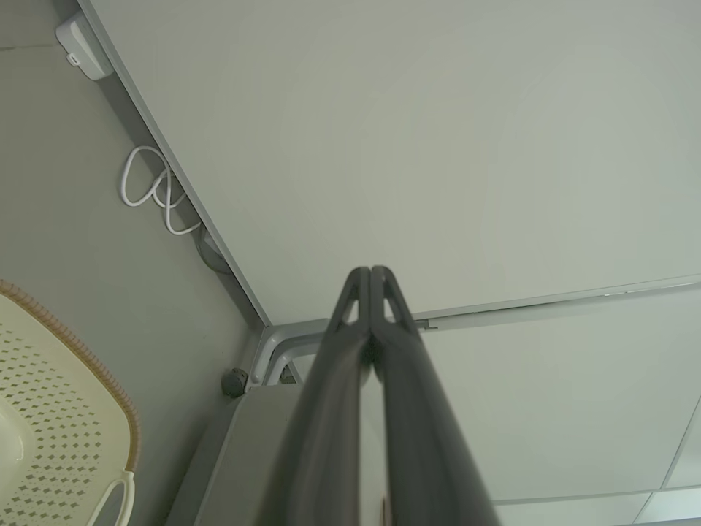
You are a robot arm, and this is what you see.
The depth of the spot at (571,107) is 56.1 centimeters.
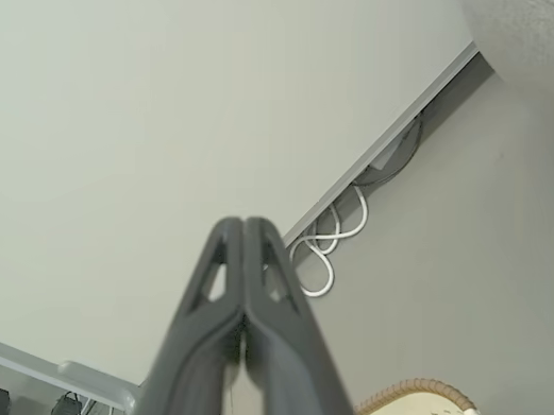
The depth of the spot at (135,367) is 101.8 centimeters.
